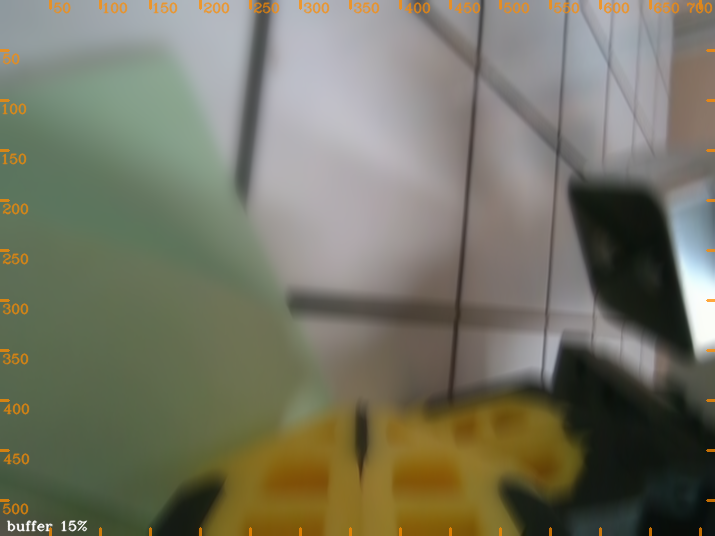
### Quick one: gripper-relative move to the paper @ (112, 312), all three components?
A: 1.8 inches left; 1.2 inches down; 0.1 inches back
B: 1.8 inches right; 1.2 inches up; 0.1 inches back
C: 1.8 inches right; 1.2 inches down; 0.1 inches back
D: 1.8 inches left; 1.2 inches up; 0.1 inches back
D

